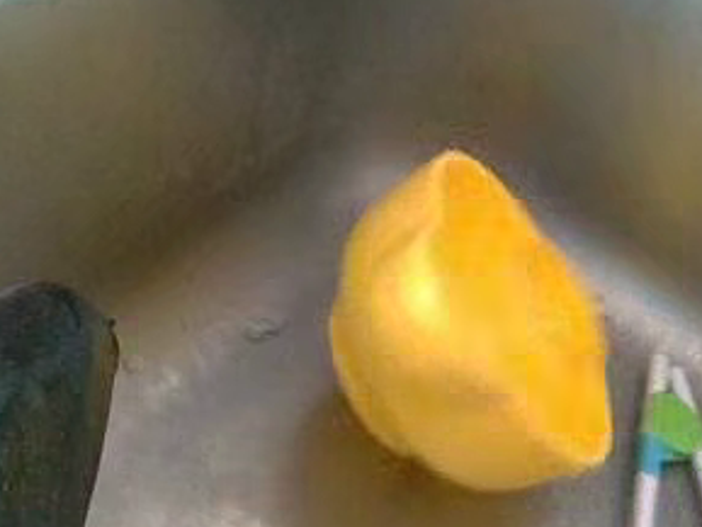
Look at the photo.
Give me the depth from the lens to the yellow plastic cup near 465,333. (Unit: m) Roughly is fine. I'd estimate 0.27 metres.
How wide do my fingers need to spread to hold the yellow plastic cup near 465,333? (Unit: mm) Best guess: 102 millimetres.
